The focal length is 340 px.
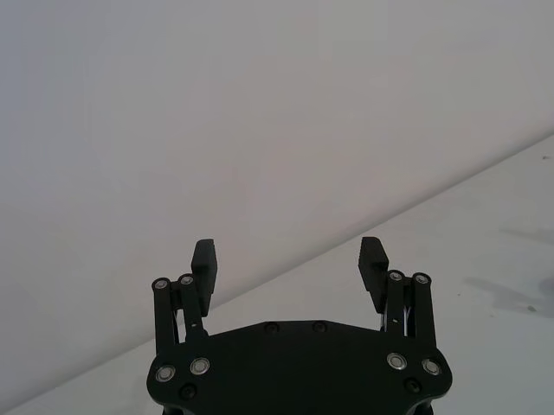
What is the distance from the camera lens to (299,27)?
0.37 meters

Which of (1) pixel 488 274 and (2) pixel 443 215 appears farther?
(2) pixel 443 215

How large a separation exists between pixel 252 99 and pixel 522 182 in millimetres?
405

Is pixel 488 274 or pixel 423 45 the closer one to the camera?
pixel 488 274

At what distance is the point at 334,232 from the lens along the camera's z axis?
501 mm

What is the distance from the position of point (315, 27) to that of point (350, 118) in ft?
0.39

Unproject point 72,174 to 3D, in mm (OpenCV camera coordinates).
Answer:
(-194, -26, 319)

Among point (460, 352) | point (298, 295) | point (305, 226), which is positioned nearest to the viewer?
point (460, 352)

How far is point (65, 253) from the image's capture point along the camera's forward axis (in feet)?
1.13

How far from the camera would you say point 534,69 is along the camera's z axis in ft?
1.83

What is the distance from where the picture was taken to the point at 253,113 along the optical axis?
0.38 meters

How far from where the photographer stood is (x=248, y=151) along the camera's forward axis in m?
0.40

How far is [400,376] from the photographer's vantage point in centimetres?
9.6

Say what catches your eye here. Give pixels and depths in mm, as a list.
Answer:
- pale wall [260,105]: 380 mm

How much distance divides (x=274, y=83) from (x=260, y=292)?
230mm

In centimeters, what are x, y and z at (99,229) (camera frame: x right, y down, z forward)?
(-18.5, 2.8, 35.1)

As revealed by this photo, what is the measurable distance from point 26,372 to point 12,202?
0.633ft

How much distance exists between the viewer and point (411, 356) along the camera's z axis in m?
0.10
